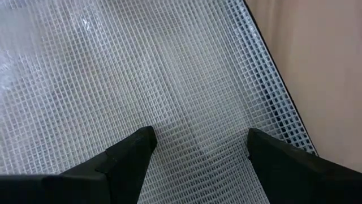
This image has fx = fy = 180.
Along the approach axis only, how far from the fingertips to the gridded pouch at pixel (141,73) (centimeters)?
1.4 centimeters
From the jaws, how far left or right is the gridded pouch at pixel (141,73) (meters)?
Left: 0.035 meters
